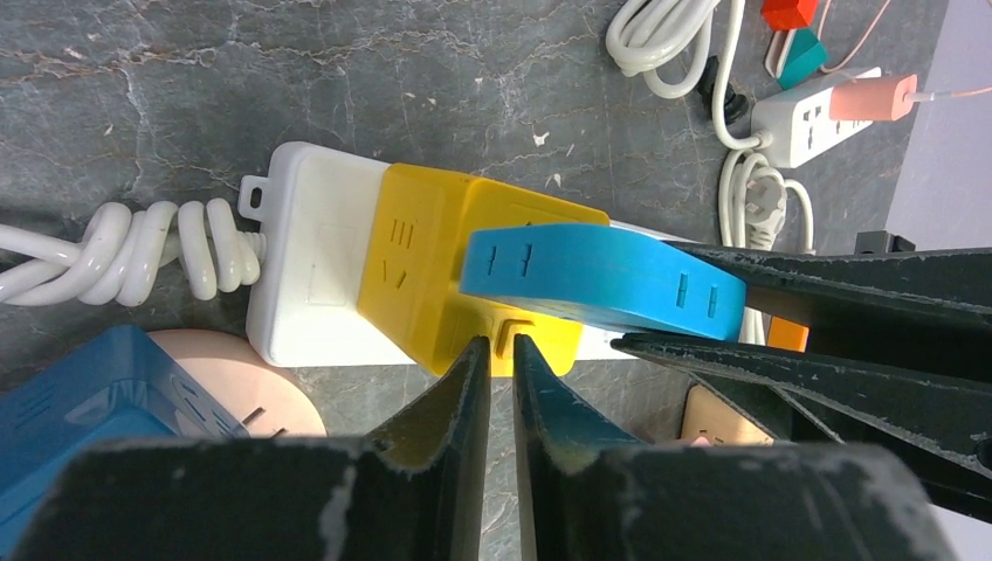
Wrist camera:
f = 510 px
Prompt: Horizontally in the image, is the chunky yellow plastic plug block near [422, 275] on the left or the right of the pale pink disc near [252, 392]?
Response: Right.

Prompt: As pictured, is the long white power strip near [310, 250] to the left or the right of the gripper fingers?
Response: Left.

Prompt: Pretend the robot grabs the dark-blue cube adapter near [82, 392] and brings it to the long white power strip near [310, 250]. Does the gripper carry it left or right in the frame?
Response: Right.

